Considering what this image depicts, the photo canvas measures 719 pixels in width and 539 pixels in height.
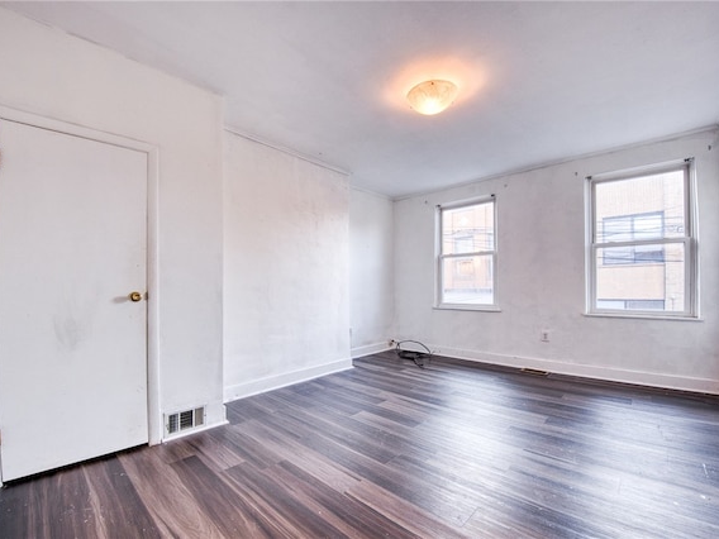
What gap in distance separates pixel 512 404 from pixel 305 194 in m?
2.99

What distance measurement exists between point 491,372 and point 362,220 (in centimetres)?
273

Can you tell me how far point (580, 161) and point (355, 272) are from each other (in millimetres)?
3106

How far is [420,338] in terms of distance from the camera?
17.2ft

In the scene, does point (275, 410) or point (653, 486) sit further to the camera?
point (275, 410)

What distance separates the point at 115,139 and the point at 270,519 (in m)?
2.37

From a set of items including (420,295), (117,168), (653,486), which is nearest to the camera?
(653,486)

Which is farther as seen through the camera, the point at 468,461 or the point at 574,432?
the point at 574,432

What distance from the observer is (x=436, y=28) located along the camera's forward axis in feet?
6.23

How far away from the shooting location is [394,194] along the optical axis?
545 cm

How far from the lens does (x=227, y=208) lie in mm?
3161

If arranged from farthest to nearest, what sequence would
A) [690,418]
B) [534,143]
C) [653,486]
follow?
[534,143]
[690,418]
[653,486]

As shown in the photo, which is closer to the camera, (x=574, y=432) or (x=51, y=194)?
(x=51, y=194)

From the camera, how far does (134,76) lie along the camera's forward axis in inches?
87.8

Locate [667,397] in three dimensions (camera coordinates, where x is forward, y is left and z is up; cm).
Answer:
(306, -281, -117)

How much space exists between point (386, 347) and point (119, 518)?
4159 mm

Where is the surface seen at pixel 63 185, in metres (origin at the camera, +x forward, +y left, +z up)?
(1.96, 1.73, 0.49)

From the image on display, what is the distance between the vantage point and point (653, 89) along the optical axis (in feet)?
8.17

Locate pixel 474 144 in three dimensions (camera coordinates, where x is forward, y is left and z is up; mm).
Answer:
(3523, -1205, 1309)

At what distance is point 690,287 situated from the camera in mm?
3314

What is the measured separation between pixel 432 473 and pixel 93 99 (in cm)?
302

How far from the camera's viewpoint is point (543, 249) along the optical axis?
4.14m

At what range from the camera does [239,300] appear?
10.6 feet
